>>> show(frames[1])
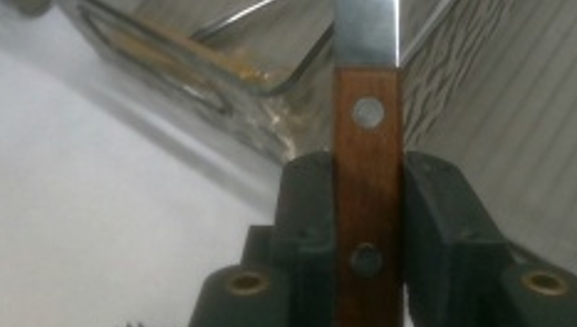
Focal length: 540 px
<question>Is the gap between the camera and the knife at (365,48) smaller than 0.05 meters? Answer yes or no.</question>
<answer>no</answer>
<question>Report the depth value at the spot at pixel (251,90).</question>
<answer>I'd estimate 0.190 meters.</answer>
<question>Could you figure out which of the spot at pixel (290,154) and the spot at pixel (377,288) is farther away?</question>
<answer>I'd go with the spot at pixel (290,154).</answer>
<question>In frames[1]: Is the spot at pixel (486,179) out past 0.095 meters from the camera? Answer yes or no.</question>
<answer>yes</answer>
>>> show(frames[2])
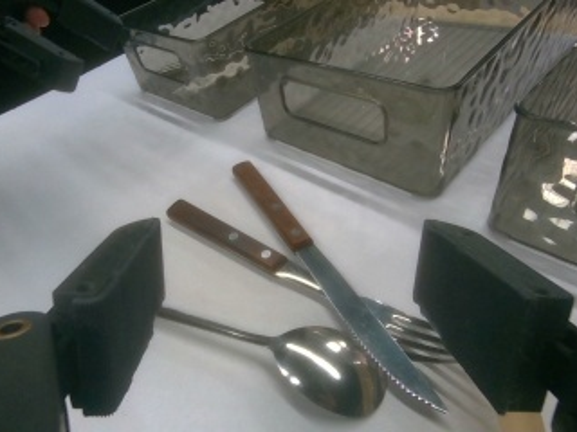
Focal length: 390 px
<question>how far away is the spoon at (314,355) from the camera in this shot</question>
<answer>That's 0.183 meters.</answer>
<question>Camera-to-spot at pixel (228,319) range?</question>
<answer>Estimated at 0.212 meters.</answer>
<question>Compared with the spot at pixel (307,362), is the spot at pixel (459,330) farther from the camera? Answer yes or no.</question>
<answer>no</answer>
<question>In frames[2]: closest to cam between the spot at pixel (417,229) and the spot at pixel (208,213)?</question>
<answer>Pretty sure it's the spot at pixel (417,229).</answer>
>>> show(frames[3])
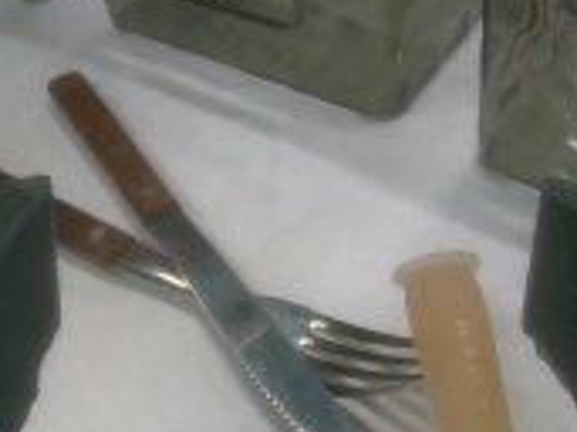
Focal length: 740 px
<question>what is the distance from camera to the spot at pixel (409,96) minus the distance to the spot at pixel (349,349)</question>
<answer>Close to 0.061 meters.</answer>
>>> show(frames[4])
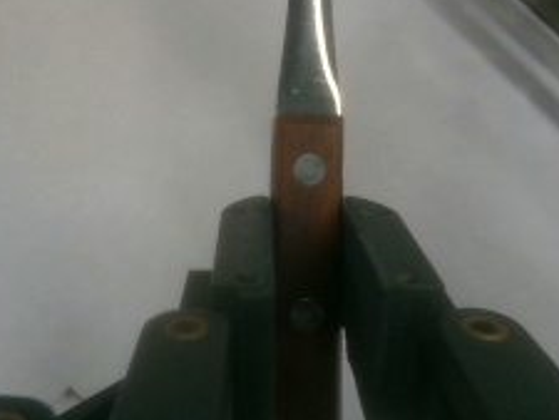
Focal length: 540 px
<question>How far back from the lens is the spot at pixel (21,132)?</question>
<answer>Roughly 0.176 meters.</answer>
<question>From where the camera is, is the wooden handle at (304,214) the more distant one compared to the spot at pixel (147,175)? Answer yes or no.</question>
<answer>no</answer>
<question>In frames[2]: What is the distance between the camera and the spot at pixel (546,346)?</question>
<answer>Estimated at 0.072 meters.</answer>
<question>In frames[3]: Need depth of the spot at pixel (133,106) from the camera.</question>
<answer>About 0.291 meters.</answer>
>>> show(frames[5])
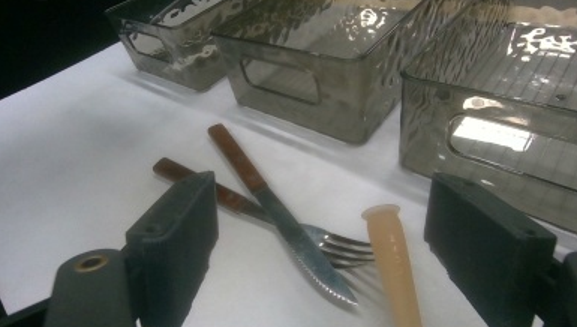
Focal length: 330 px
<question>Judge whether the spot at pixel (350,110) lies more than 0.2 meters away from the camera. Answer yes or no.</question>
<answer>yes</answer>
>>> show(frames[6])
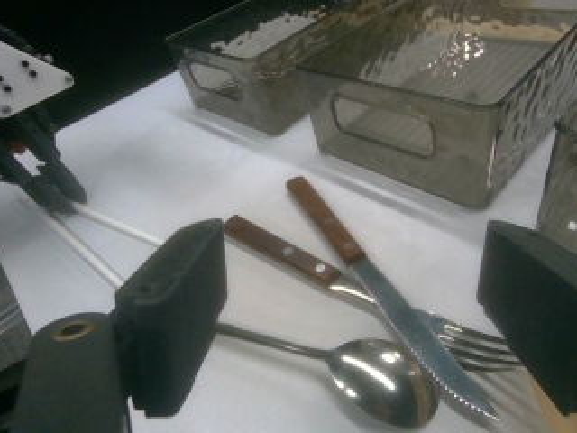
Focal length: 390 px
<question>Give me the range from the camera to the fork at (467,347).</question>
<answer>0.182 meters or so.</answer>
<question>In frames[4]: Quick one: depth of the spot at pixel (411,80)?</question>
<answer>About 0.182 meters from the camera.</answer>
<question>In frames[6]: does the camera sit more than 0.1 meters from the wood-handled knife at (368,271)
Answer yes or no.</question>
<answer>yes</answer>
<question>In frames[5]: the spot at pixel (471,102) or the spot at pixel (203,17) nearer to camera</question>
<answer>The spot at pixel (471,102) is closer.</answer>
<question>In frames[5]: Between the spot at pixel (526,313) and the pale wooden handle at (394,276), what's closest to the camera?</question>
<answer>It looks like the spot at pixel (526,313) is nearer.</answer>
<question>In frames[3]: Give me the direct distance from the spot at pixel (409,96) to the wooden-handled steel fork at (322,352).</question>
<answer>Around 0.107 meters, point to point.</answer>
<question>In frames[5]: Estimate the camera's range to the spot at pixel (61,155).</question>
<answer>The camera is 0.335 meters from the spot at pixel (61,155).</answer>
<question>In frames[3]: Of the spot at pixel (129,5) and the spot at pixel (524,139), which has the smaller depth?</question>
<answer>The spot at pixel (524,139) sits closer.</answer>
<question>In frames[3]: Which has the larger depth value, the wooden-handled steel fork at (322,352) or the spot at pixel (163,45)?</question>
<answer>The spot at pixel (163,45) is the more distant one.</answer>
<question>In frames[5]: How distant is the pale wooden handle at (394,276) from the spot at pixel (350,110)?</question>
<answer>Looks like 0.130 meters.</answer>
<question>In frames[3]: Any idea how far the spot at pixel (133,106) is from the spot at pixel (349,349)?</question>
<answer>My estimate is 0.142 meters.</answer>
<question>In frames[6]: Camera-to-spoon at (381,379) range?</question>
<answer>Roughly 0.181 meters from the viewpoint.</answer>
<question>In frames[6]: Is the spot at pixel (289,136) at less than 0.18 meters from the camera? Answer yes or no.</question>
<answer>no</answer>
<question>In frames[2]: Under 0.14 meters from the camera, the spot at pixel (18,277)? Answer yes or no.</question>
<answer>no</answer>
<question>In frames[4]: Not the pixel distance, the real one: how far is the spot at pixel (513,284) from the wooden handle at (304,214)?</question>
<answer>It comes to 0.112 meters.</answer>
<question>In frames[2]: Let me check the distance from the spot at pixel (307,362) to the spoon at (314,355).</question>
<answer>It's about 0.005 meters.</answer>
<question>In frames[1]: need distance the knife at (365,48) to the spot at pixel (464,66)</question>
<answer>Best guess: 0.163 meters.</answer>
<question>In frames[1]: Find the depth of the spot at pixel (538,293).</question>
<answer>Somewhere near 0.064 meters.</answer>
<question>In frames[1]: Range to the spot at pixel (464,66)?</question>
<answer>Somewhere near 0.239 meters.</answer>
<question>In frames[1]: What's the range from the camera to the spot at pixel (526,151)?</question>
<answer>It's about 0.236 meters away.</answer>
